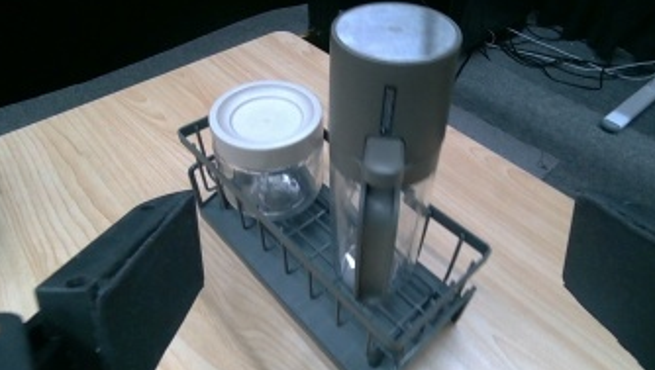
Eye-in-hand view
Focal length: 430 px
[request] please estimate depth for point (287, 120)
Answer in a sentence.
[reply] It's roughly 0.300 metres from the lens.
[request] please estimate depth for point (48, 134)
Answer in a sentence.
[reply] It's roughly 0.482 metres from the lens.
[request] please estimate depth for point (654, 94)
Answer in a sentence.
[reply] It's roughly 1.541 metres from the lens.
[request] please estimate depth for point (542, 298)
Answer in a sentence.
[reply] It's roughly 0.346 metres from the lens.
[request] please estimate depth for point (569, 102)
Answer in a sentence.
[reply] It's roughly 1.571 metres from the lens.
[request] please estimate depth for point (477, 59)
Answer in a sentence.
[reply] It's roughly 1.775 metres from the lens.
